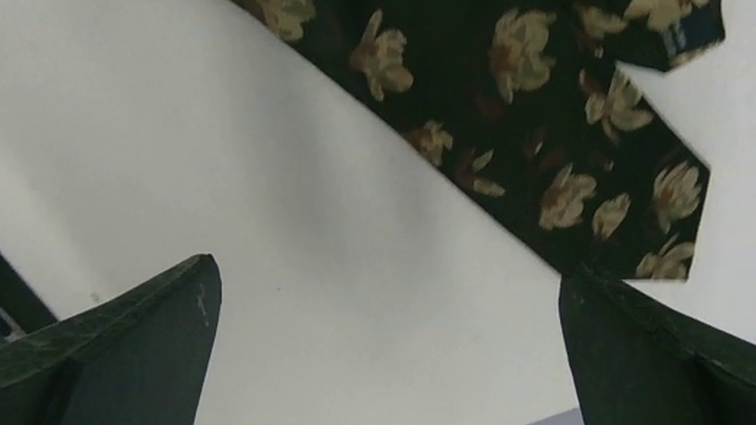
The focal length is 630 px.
Query: Could you work out how far sideways the hand must move to line up with the fabric near (x=470, y=19), in millimetres? Return JSON. Positive means right.
Result: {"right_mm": 26}
Query: Estimate depth: the fabric near (x=470, y=19). Measure in millimetres. Return JSON.
Result: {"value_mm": 206}
